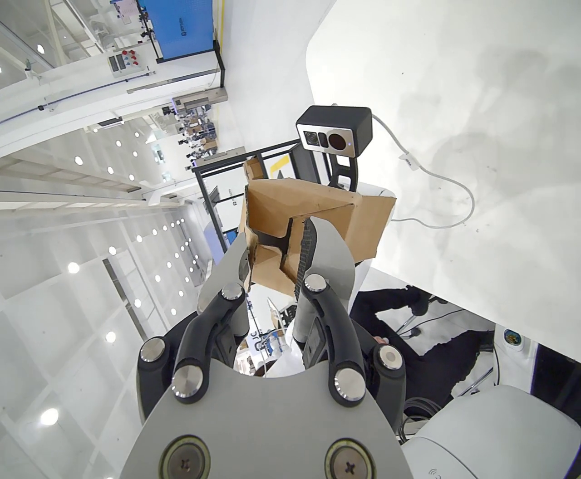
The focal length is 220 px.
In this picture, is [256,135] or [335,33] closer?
[335,33]

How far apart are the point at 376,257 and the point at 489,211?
333mm

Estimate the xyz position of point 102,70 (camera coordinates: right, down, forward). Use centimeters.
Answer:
(-270.9, -244.4, 310.7)

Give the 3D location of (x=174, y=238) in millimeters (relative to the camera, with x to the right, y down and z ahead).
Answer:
(-2753, 198, 5613)

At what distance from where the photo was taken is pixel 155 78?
3394mm

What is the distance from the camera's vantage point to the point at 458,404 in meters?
0.340

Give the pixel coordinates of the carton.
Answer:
(317, 213)

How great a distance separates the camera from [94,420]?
2530 millimetres

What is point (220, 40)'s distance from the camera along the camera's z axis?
3437mm

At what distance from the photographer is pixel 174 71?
347.5 centimetres

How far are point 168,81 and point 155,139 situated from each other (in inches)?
79.90

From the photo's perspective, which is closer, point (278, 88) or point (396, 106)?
point (396, 106)

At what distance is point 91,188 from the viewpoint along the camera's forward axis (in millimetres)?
4003

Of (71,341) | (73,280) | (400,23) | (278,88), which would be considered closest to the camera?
(400,23)

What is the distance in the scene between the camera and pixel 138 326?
3.975 m

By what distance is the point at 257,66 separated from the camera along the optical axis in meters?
2.576

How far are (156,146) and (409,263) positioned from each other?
605.9 centimetres

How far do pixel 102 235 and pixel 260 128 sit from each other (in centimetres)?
351.9
